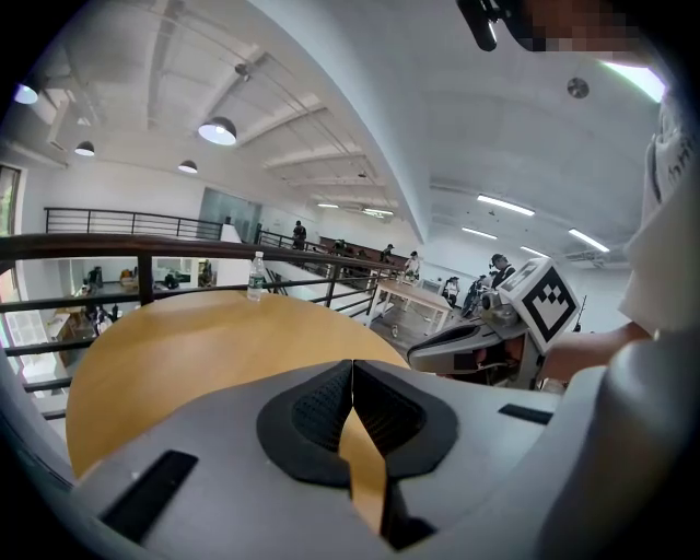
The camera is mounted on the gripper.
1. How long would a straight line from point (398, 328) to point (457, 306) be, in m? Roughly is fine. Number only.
3.7
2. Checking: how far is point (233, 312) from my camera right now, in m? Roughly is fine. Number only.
0.6
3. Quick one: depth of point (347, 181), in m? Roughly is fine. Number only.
4.8
